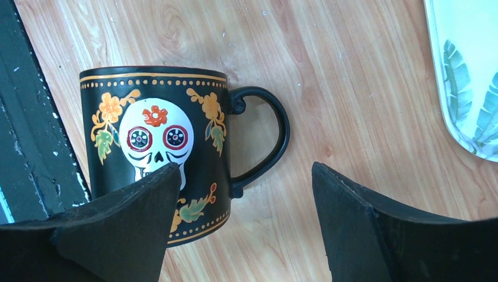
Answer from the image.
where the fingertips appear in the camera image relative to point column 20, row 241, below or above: above
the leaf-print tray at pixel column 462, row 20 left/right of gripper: right
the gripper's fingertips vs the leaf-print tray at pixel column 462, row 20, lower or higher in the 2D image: lower
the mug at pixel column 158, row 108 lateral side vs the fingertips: left
